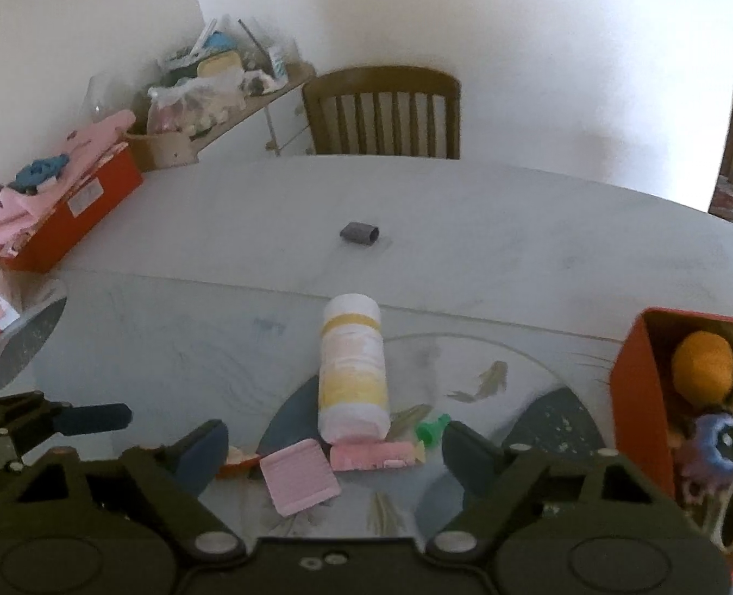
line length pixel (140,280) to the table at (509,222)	17 inches
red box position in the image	(639,391)
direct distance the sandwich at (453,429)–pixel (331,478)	no sandwich visible
